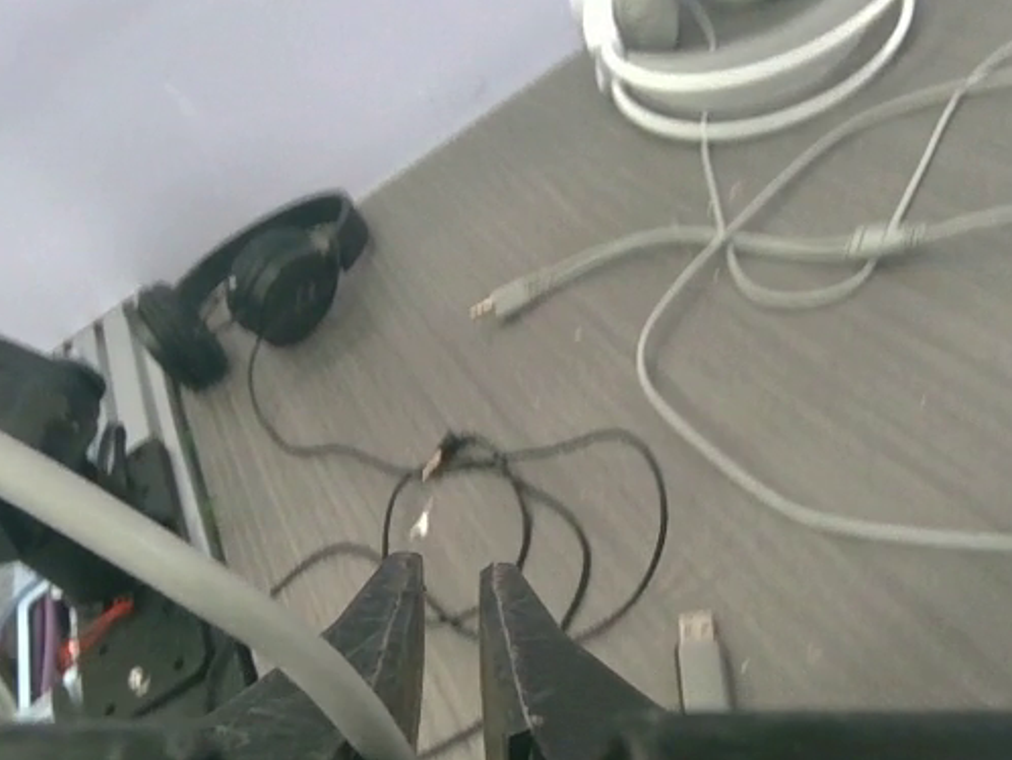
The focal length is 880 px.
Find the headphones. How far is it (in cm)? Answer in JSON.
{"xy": [275, 269], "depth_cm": 50.6}
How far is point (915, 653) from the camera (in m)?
0.282
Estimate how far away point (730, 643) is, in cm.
31.3
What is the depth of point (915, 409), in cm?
33.8
